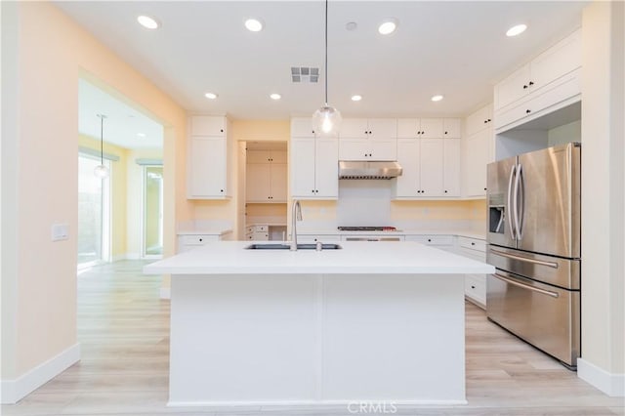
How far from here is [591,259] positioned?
2.07m

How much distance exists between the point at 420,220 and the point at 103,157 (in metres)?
6.37

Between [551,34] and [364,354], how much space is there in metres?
2.91

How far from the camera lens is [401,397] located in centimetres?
183

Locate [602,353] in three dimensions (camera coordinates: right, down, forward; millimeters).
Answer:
(1952, 984, 1983)

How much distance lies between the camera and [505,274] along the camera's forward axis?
2.90 metres

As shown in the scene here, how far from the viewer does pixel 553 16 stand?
219 centimetres

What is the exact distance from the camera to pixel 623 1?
195cm

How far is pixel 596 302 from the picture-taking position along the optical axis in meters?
2.03

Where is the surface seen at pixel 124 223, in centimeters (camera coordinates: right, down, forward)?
(-445, 36, 696)

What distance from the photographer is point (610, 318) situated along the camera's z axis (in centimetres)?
194

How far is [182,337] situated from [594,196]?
9.49 feet

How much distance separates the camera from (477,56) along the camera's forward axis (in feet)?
9.05

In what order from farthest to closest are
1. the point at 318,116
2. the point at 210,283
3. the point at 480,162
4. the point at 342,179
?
1. the point at 342,179
2. the point at 480,162
3. the point at 318,116
4. the point at 210,283

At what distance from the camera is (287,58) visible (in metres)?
2.80

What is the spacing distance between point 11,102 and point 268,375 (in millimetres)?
2361

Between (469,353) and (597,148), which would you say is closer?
(597,148)

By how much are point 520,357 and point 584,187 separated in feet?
4.70

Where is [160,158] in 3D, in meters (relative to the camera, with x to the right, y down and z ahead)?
(-3.55, -1.15, 6.87)

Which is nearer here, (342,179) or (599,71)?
(599,71)

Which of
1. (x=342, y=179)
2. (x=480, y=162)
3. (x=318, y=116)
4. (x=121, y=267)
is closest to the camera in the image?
(x=318, y=116)

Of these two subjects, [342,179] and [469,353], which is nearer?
[469,353]

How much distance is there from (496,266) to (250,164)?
486cm
